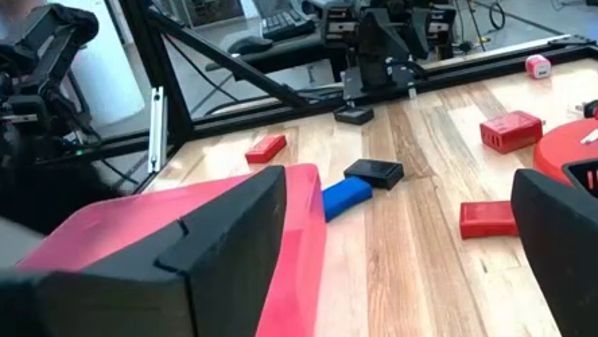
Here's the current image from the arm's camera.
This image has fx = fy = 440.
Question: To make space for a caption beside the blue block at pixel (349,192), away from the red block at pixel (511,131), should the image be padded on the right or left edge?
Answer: Left

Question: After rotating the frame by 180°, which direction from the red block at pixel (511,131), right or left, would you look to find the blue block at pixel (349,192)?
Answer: Right

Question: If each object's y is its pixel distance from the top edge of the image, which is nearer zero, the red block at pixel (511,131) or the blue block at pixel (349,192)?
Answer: The red block

